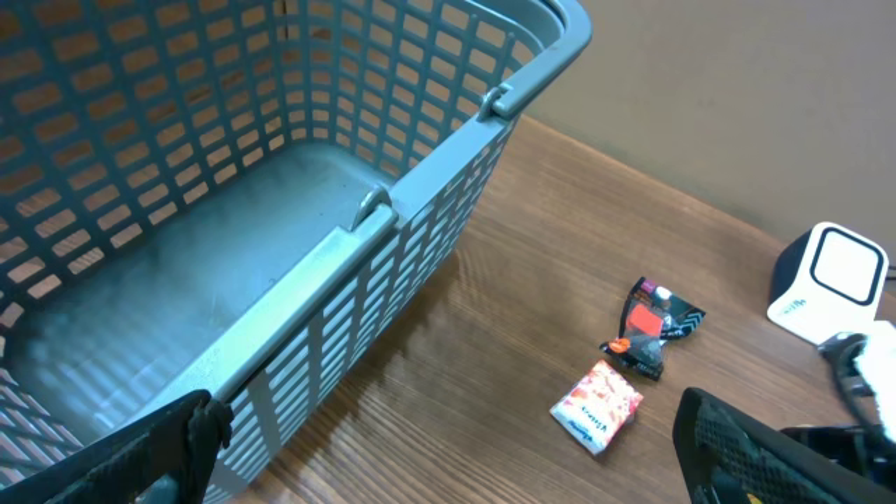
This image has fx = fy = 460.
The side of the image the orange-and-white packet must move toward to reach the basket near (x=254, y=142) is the left.
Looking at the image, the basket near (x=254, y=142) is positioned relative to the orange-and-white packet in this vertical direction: up.
